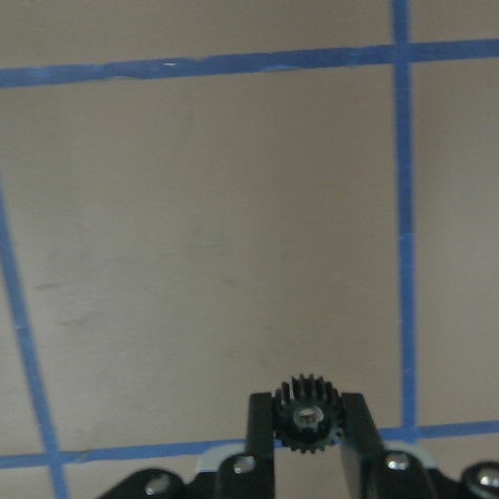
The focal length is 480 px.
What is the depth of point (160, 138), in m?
0.28
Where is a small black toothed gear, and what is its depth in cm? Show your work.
Position in the image: (308, 413)
Edge pixels: (308, 376), (308, 450)
Apparent span = 450 − 376 = 74 px
Physical span ≈ 2.2 cm
Distance from the camera = focal length × physical span ÷ apparent span = 480 × 2.2 ÷ 74 = 14.3 cm
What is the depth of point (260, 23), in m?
0.26
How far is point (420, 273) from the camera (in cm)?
29.9
